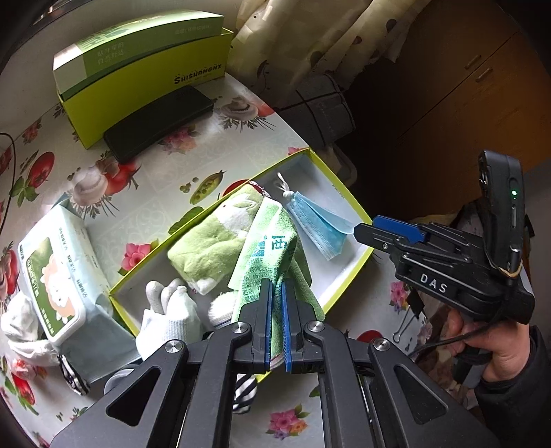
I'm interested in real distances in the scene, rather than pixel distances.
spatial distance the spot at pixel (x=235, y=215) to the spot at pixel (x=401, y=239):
14.6 cm.
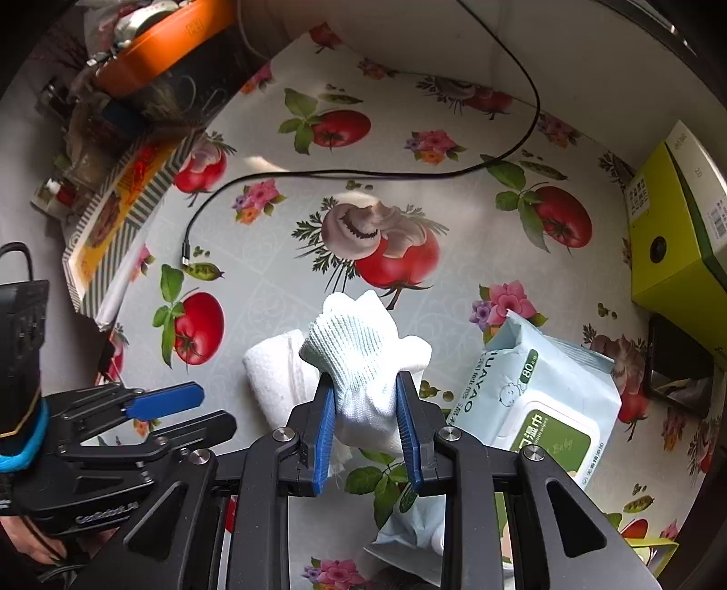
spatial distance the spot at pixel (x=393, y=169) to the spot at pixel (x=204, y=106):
36.7 cm.
